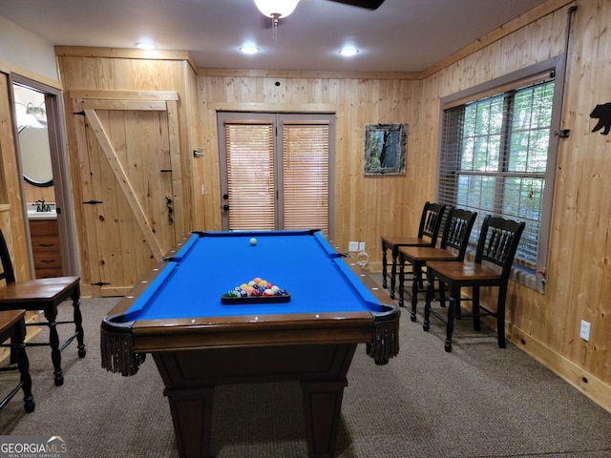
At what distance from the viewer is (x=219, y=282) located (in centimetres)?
201

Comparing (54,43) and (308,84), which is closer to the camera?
(54,43)

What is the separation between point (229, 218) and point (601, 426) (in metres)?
3.93

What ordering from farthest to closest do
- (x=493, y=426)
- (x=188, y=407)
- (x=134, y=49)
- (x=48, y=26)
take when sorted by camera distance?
(x=134, y=49), (x=48, y=26), (x=493, y=426), (x=188, y=407)

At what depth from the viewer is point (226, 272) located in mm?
2209

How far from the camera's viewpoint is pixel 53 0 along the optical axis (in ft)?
8.50

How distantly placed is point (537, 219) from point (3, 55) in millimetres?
4227

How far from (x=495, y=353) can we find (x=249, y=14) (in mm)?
3165

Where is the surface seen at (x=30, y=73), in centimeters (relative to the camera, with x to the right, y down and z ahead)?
(-232, -131, 319)

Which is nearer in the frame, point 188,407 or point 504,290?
point 188,407

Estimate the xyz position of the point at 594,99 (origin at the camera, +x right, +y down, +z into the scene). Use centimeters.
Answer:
(173, -78, 227)

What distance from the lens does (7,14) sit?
284cm

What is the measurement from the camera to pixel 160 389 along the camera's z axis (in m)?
2.41

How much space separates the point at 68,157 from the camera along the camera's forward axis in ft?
12.5

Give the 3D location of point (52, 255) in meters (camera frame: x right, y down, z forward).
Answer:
(-2.81, 0.29, 4.20)

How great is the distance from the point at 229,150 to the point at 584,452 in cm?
417

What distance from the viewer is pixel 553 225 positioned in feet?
8.57

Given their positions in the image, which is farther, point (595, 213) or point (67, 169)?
point (67, 169)

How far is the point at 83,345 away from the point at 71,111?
7.74 feet

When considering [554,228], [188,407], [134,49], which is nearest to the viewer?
[188,407]

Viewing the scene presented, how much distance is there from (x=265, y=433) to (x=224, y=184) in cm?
327

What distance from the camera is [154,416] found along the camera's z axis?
7.05ft

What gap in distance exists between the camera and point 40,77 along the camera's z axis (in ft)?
11.0
